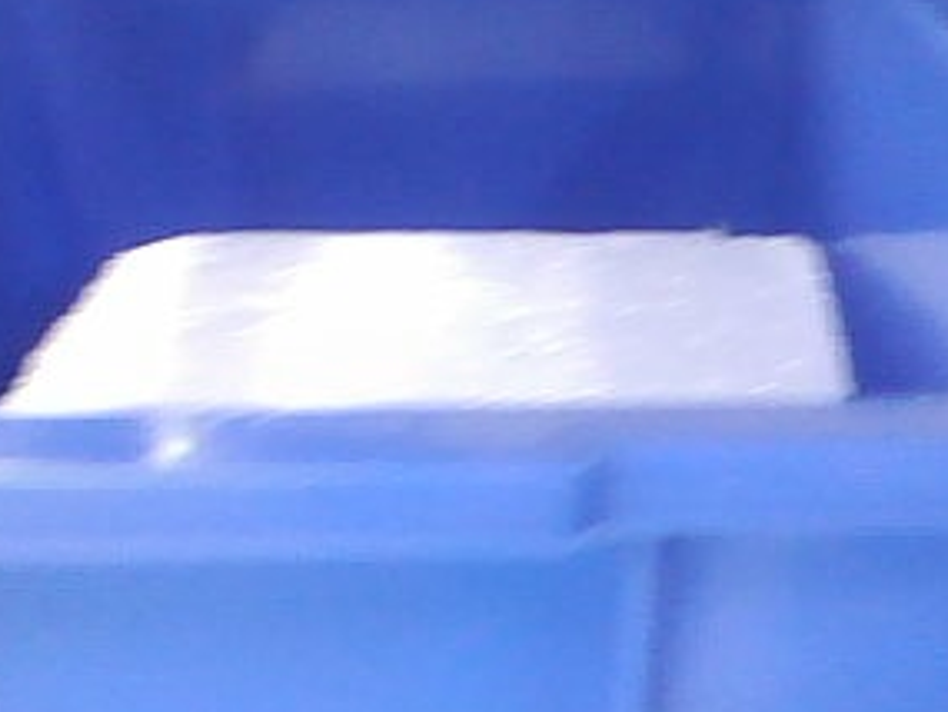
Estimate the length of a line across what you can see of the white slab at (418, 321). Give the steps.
Physical size ≈ 25.2 cm
Opposite edges: (53, 328), (841, 313)
Size in pixels = √((841 - 53)² + (328 - 313)²) = 788 px
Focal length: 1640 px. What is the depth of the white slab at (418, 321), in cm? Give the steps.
Depth = focal length × physical size / size in pixels = 1640 × 25.2 / 788 = 52.4 cm
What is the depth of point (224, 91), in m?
0.68
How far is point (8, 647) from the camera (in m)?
0.28
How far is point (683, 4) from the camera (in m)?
0.64
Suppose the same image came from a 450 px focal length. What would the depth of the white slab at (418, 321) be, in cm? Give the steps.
Depth = focal length × physical size / size in pixels = 450 × 25.2 / 788 = 14.4 cm
